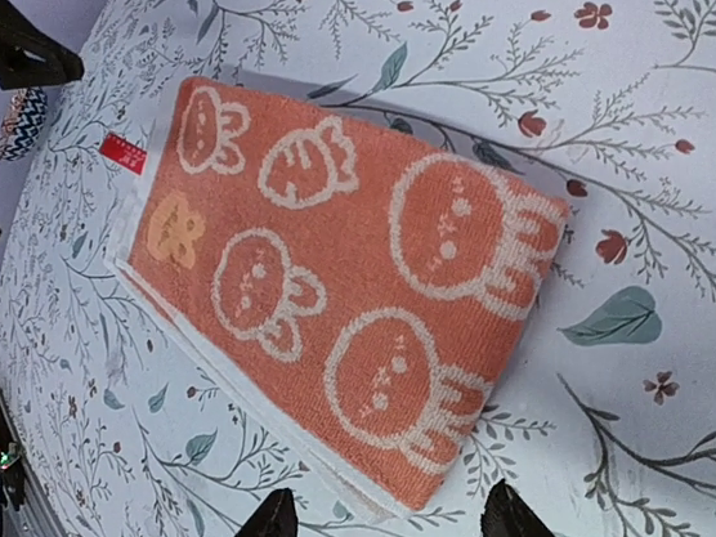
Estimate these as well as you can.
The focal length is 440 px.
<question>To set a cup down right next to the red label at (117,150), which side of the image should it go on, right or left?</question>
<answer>left</answer>
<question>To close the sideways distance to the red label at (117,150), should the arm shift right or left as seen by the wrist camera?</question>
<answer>left</answer>
